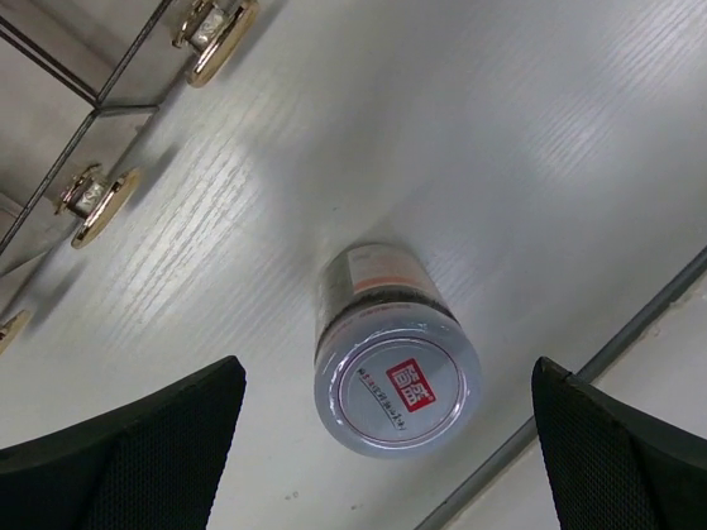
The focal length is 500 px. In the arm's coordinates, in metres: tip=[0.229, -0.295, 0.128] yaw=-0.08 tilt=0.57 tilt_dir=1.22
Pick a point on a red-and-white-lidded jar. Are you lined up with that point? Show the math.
Red-and-white-lidded jar: pixel (395, 390)
Going straight down, the gripper lands at: (377, 336)
Gap right in the image ≈ 0.007 m
Gap up in the image ≈ -0.022 m
Image right, in the arm's axes = (cos(yaw), sin(yaw)) = (cos(-0.08), sin(-0.08)) = (0.997, -0.080)
Image up, in the arm's axes = (-sin(yaw), cos(yaw)) = (0.080, 0.997)
Move = gap right × image right + gap up × image up = 0.007 × (0.997, -0.080) + (-0.022) × (0.080, 0.997) = (0.005, -0.022) m
New position = tip + move = (0.229, -0.295) + (0.005, -0.022) = (0.234, -0.317) m
Distance to move = √(0.005² + (-0.022)²) = 0.023 m
Lined up (within 0.02 m)? 0.023 ≥ 0.02, so no
